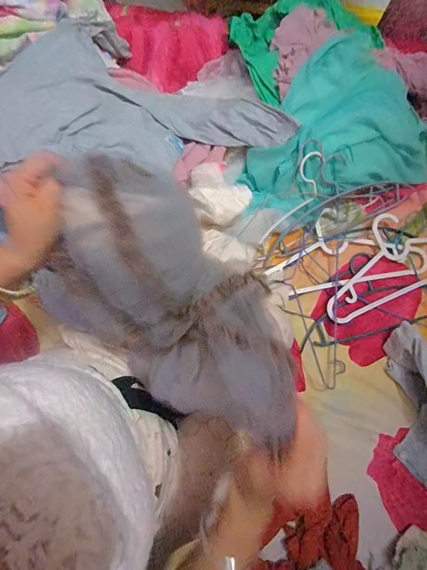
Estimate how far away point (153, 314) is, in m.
0.28
